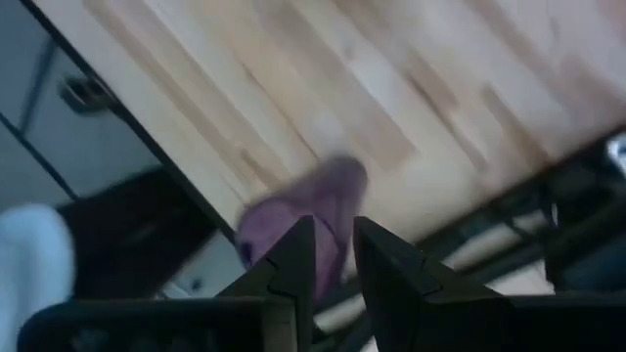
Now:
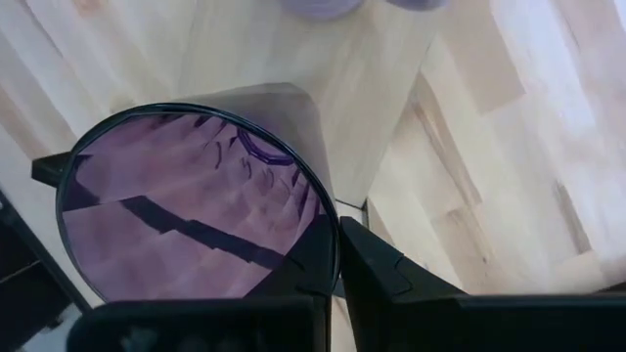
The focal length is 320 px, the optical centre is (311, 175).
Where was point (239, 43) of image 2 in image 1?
out of view
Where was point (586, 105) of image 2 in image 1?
out of view
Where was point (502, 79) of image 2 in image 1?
out of view
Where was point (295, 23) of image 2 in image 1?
out of view
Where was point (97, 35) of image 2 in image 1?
out of view
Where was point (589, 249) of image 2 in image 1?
out of view
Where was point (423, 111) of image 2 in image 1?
out of view
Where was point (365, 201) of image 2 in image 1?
out of view
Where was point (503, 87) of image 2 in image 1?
out of view
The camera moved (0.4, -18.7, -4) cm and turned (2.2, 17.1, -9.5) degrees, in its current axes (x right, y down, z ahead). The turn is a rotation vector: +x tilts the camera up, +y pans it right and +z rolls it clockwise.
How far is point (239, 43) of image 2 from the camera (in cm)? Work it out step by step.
Same point in image 1: out of view, so can't triangulate
Depth ≈ 27.5 cm
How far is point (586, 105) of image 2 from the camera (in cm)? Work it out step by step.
Same point in image 1: out of view, so can't triangulate
Depth ≈ 29.1 cm
